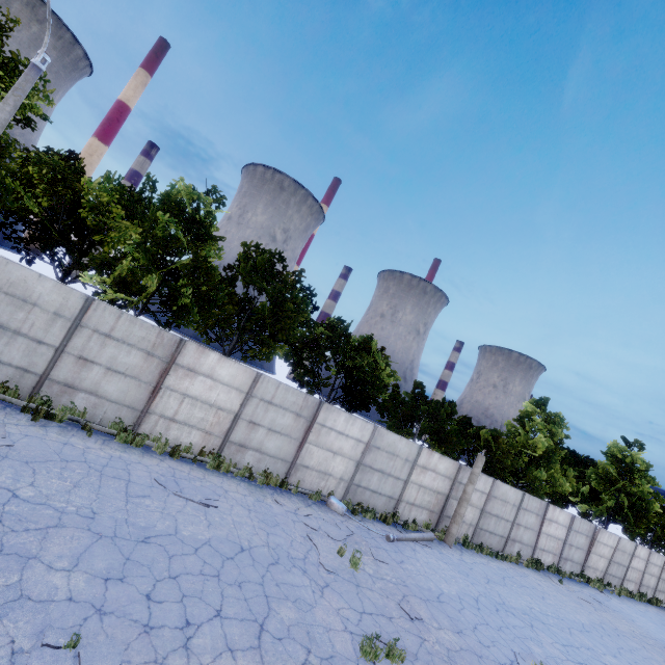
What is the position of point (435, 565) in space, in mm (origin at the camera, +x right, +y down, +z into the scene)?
(4040, 9115, 12992)

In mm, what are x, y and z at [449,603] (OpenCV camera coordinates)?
(3705, 8579, 10539)

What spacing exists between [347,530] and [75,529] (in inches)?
344

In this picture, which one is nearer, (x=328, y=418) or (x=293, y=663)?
(x=293, y=663)

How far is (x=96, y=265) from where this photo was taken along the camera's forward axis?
12859 millimetres

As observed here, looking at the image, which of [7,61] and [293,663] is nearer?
[293,663]

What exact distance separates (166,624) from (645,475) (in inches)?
1500

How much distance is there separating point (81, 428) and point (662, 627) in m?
33.6

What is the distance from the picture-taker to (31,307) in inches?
396

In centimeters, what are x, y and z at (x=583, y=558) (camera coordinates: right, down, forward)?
(1730, 1558, 2292)

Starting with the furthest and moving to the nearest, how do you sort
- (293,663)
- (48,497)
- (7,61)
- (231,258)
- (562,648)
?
(231,258) → (7,61) → (562,648) → (48,497) → (293,663)

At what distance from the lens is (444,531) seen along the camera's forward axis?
1736cm

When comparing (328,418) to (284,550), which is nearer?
(284,550)

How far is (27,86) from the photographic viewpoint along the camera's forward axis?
8.48 meters

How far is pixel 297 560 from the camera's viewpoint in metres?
8.85

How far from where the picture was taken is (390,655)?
22.6 ft

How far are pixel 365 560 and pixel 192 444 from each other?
715 centimetres

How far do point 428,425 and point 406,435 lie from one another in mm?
3423

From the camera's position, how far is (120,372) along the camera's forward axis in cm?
1111

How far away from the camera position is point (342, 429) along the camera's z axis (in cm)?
1470

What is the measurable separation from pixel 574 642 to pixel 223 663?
14.0 metres

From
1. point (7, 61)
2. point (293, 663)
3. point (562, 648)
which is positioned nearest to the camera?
point (293, 663)

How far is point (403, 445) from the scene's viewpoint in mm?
16156
